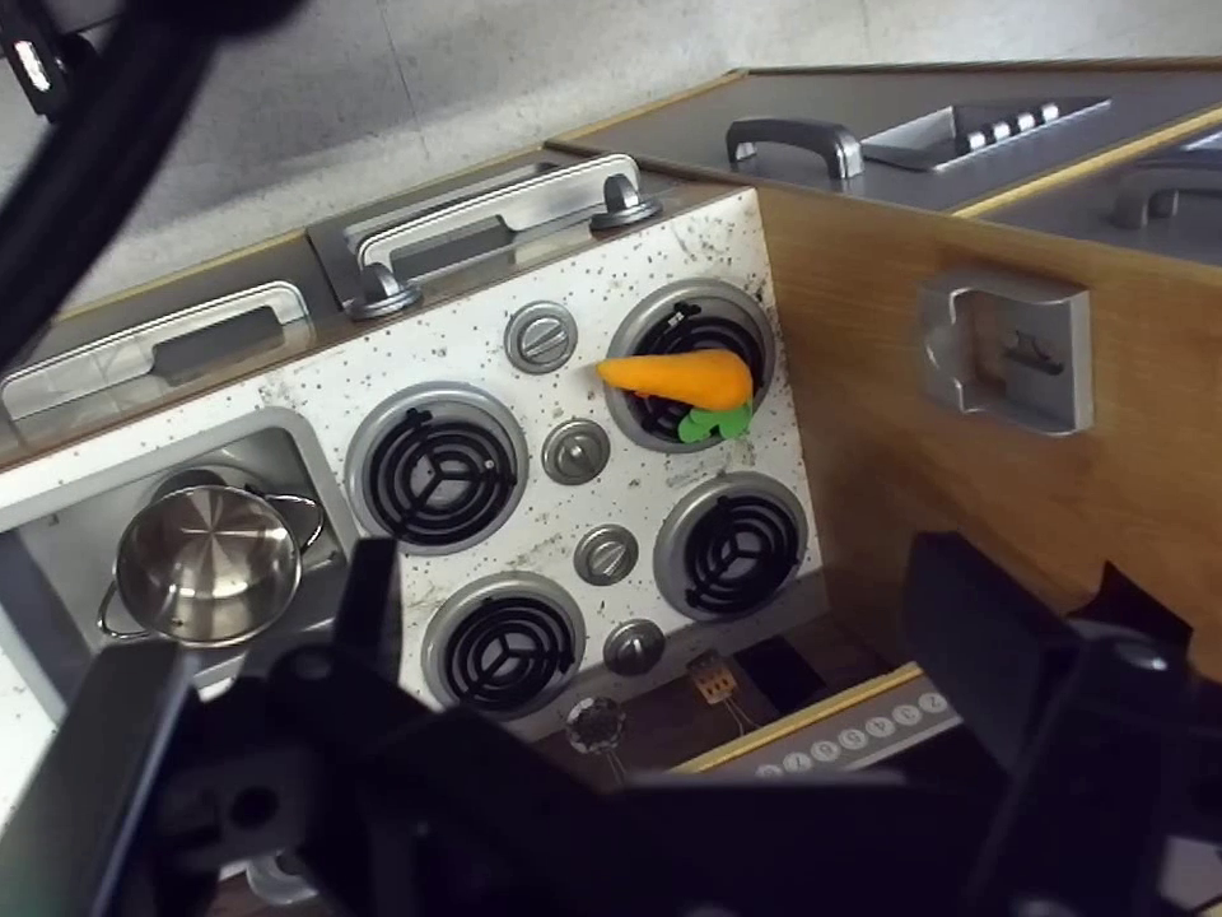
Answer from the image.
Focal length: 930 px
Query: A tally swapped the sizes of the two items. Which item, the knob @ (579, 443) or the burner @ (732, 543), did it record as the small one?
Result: the burner
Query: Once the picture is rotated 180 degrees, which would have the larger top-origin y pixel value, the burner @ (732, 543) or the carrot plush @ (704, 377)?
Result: the carrot plush
